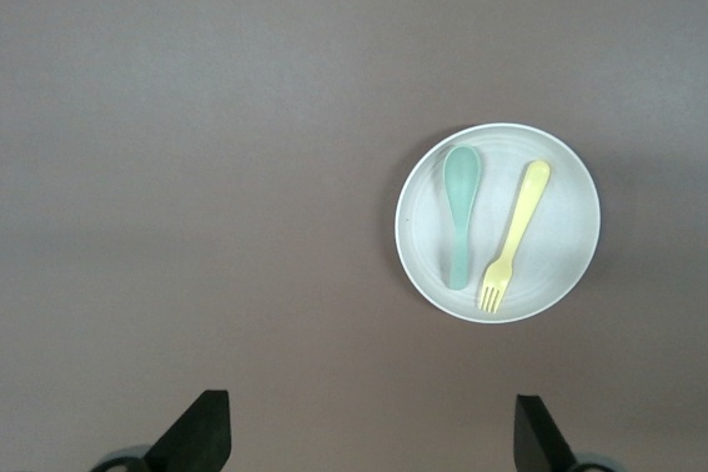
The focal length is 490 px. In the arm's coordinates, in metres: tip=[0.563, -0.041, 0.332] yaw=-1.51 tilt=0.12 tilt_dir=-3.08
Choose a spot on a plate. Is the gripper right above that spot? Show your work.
Plate: at (562, 236)
Spot straight below the gripper: (393, 230)
Error right in the image ≈ 0.173 m
Error up in the image ≈ -0.009 m
Image right, in the arm's axes = (cos(yaw), sin(yaw)) = (cos(-1.51), sin(-1.51)) = (0.061, -0.998)
Image up, in the arm's axes = (-sin(yaw), cos(yaw)) = (0.998, 0.061)
Move = error right × image right + error up × image up = 0.173 × (0.061, -0.998) + (-0.009) × (0.998, 0.061) = (0.002, -0.173) m
Goal = tip + move = (0.563, -0.041) + (0.002, -0.173) = (0.565, -0.214) m
Length of the move = √(0.002² + (-0.173)²) = 0.173 m
Lined up (within 0.02 m)? 0.173 ≥ 0.02, so no
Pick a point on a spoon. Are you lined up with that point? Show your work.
Spoon: at (462, 164)
Spot straight below the gripper: (393, 230)
Error right in the image ≈ 0.068 m
Error up in the image ≈ 0.067 m
Image right, in the arm's axes = (cos(yaw), sin(yaw)) = (cos(-1.51), sin(-1.51)) = (0.061, -0.998)
Image up, in the arm's axes = (-sin(yaw), cos(yaw)) = (0.998, 0.061)
Move = error right × image right + error up × image up = 0.068 × (0.061, -0.998) + 0.067 × (0.998, 0.061) = (0.071, -0.064) m
Goal = tip + move = (0.563, -0.041) + (0.071, -0.064) = (0.634, -0.105) m
Length of the move = √(0.071² + (-0.064)²) = 0.096 m
Lined up (within 0.02 m)? 0.096 ≥ 0.02, so no
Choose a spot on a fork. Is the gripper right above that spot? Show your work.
Fork: at (537, 174)
Spot straight below the gripper: (393, 230)
Error right in the image ≈ 0.142 m
Error up in the image ≈ 0.056 m
Image right, in the arm's axes = (cos(yaw), sin(yaw)) = (cos(-1.51), sin(-1.51)) = (0.061, -0.998)
Image up, in the arm's axes = (-sin(yaw), cos(yaw)) = (0.998, 0.061)
Move = error right × image right + error up × image up = 0.142 × (0.061, -0.998) + 0.056 × (0.998, 0.061) = (0.065, -0.138) m
Goal = tip + move = (0.563, -0.041) + (0.065, -0.138) = (0.628, -0.179) m
Length of the move = √(0.065² + (-0.138)²) = 0.153 m
Lined up (within 0.02 m)? 0.153 ≥ 0.02, so no
